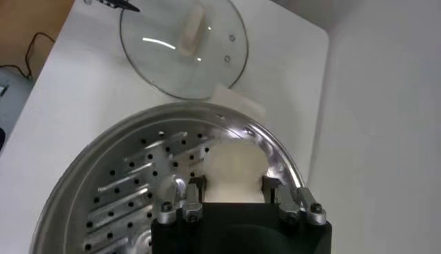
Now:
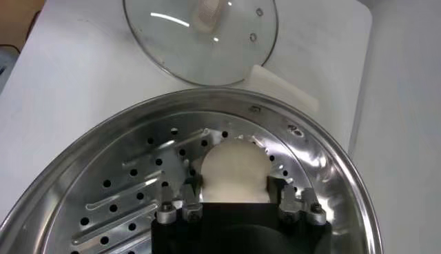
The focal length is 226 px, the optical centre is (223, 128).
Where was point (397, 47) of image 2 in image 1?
[347, 64]
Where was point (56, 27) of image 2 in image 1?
[66, 55]
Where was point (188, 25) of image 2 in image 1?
[174, 48]
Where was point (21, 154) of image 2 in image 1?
[38, 157]
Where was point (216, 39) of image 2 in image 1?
[198, 59]
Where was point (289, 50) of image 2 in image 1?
[258, 68]
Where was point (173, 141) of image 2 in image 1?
[160, 141]
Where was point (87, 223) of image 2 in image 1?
[97, 201]
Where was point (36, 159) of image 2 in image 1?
[50, 161]
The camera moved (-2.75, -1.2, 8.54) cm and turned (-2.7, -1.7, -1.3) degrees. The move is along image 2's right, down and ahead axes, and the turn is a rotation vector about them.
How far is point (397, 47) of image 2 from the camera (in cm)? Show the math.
Match in image 1: (347, 64)
Lens distortion: small
With the camera's turn undone = (347, 64) rotated by (2.7, 1.7, 1.3) degrees = (359, 54)
Shift in x = 359 - 397 = -38 px
Pixels from centre = 359 - 223 = 136 px
Depth = (focal length * move right - pixels from centre * move ahead) / shift = (226 * (-2.75) - 136 * 8.54) / (-38) = (-621.5 - 1161.44) / (-38) = -1782.94 / (-38) = 46.9 cm
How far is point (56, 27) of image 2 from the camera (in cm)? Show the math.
Match in image 1: (66, 55)
Lens distortion: small
With the camera's turn undone = (66, 55) rotated by (2.7, 1.7, 1.3) degrees = (75, 41)
Shift in x = 75 - 56 = 19 px
Pixels from centre = 75 - 223 = -148 px
Depth = (focal length * move right - pixels from centre * move ahead) / shift = (226 * (-2.75) - (-148) * 8.54) / 19 = (-621.5 - (-1263.92)) / 19 = 642.42 / 19 = 33.8 cm
